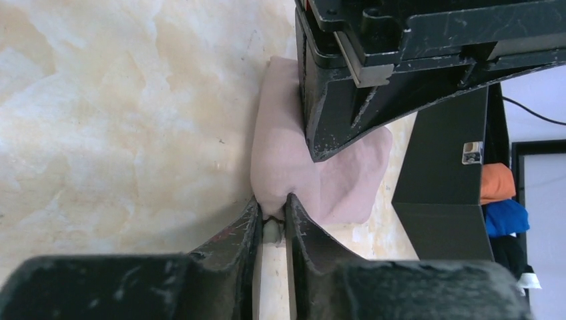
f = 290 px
For the log: distance between the spot at pixel x=231, y=55 and the spot at pixel x=541, y=171? (Unit: inches) Roughly is fine. Digits only.
23
What's the depth of the spot at pixel x=85, y=180 in this frame? (Unit: inches) Roughly is fine. Digits only.
4
How far into the scene is the spot at pixel x=125, y=188, counting from the camera? (Unit: inches) Roughly is fine. Digits only.
4
Can you tell how far the spot at pixel x=231, y=55 is from the camera? (Unit: inches) Roughly is fine. Digits only.
6
